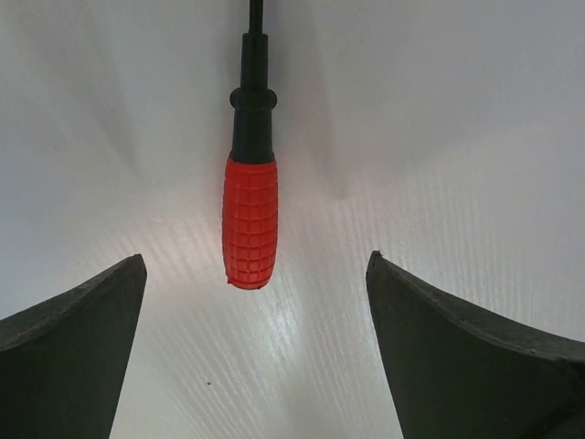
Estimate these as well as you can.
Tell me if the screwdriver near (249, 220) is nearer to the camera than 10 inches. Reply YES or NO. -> YES
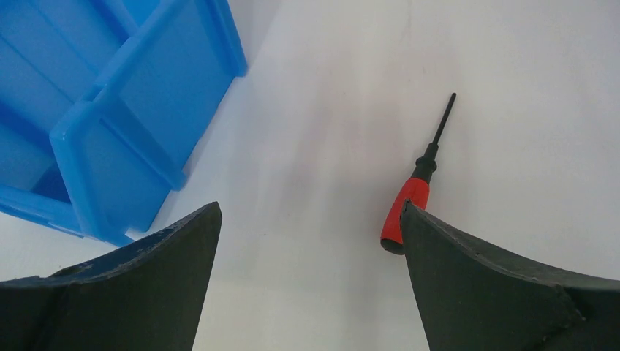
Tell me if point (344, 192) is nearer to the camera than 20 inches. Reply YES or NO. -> YES
